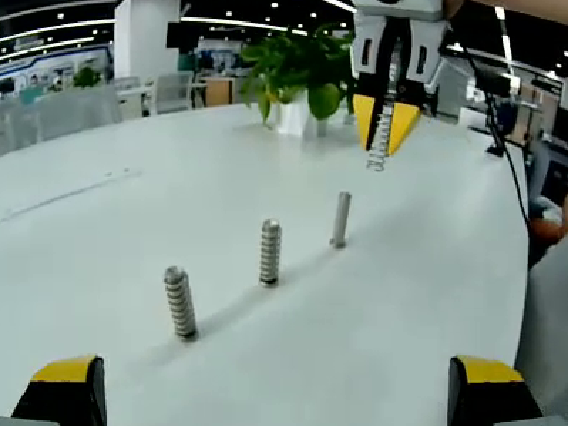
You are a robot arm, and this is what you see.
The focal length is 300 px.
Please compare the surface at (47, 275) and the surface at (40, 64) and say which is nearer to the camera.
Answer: The surface at (47, 275)
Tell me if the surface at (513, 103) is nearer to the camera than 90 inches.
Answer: No
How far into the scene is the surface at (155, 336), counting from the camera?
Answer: 7.4 inches
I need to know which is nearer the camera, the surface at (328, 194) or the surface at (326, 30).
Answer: The surface at (328, 194)
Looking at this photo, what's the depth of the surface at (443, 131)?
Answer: 45.8 inches
